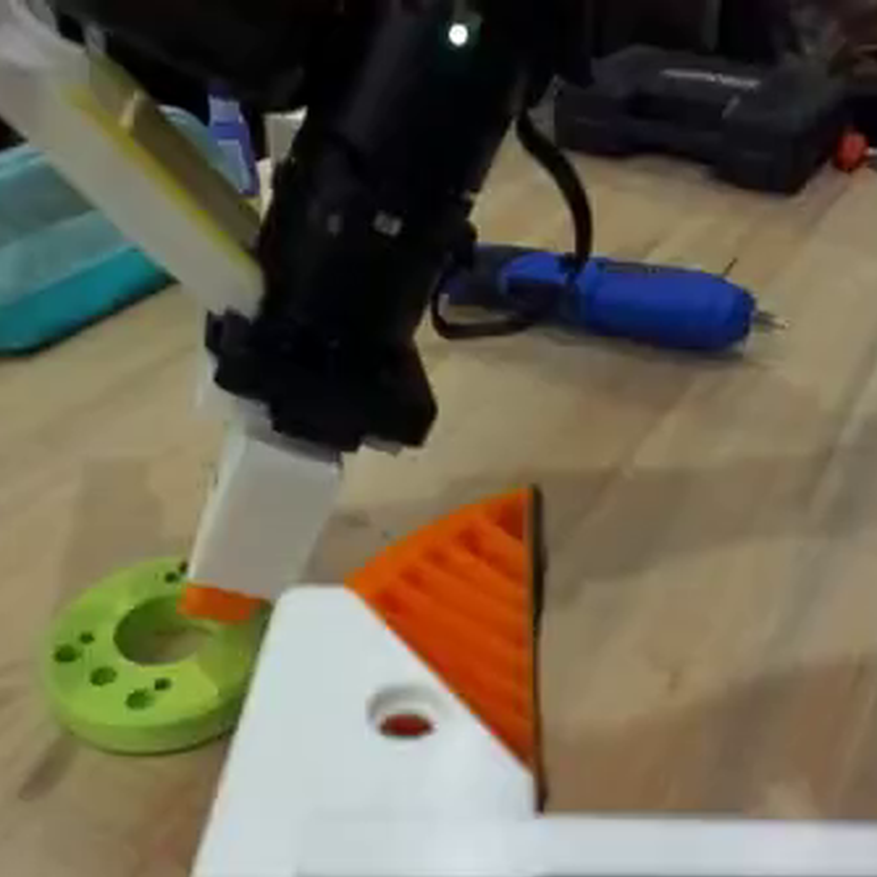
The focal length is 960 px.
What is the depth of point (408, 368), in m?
0.300
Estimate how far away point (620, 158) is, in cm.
86.0
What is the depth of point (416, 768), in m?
0.137
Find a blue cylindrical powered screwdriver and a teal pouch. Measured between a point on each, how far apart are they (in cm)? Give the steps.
Blue cylindrical powered screwdriver: at (670, 305), depth: about 56.1 cm
Teal pouch: at (11, 258), depth: about 54.7 cm
Offset in the image plane: about 38.0 cm
Depth offset = 56.1 - 54.7 = 1.4 cm
Straight-line distance = sqrt(offset in the image plane^2 + depth offset^2) = sqrt(38.0^2 + 1.4^2) = 38.0 cm
